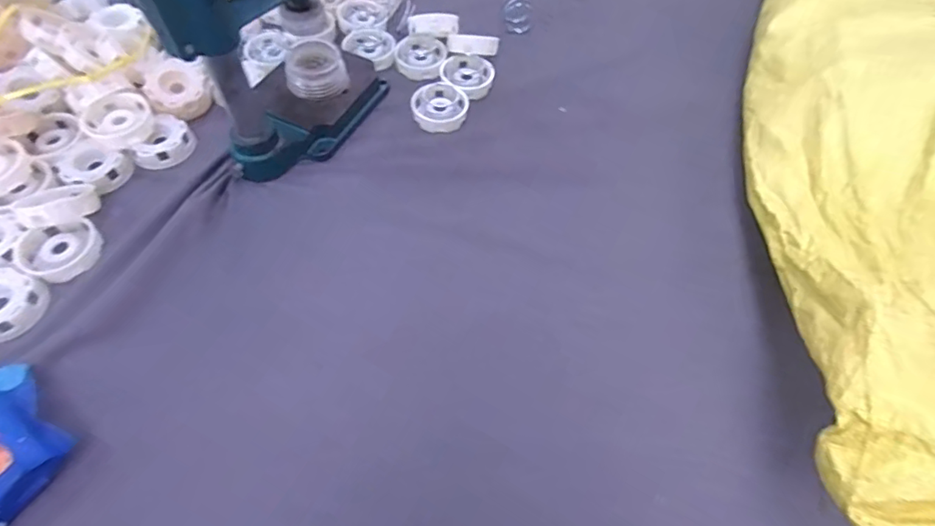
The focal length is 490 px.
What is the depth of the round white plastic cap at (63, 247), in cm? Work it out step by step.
Edge pixels: (12, 262), (103, 244)
Actual size ≈ 8.5 cm
Size in pixels = √((103 - 12)² + (262 - 244)²) = 93 px
Distance from the camera = focal length × actual size / size in pixels = 490 × 8.5 / 93 = 44.8 cm
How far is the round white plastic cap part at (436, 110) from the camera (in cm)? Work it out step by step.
Edge pixels: (410, 105), (469, 105)
Actual size ≈ 7.0 cm
Size in pixels = 469 - 410 = 59 px
Distance from the camera = focal length × actual size / size in pixels = 490 × 7.0 / 59 = 58.1 cm
